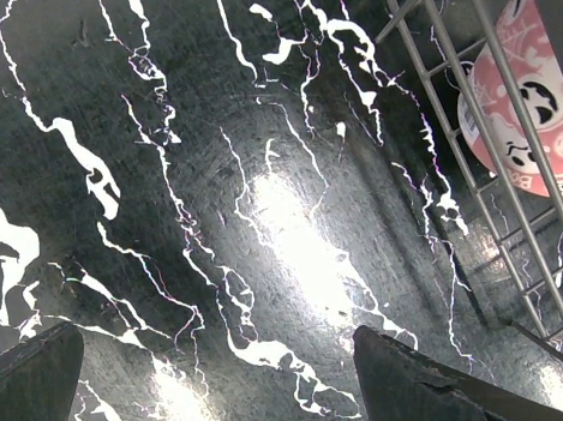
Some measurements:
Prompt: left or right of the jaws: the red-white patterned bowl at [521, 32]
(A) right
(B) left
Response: A

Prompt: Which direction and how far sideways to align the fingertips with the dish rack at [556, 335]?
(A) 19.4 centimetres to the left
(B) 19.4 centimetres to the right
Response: B

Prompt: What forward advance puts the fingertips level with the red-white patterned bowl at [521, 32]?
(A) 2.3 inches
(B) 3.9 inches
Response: B

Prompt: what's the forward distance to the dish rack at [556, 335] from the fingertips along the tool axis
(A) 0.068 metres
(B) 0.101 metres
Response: A

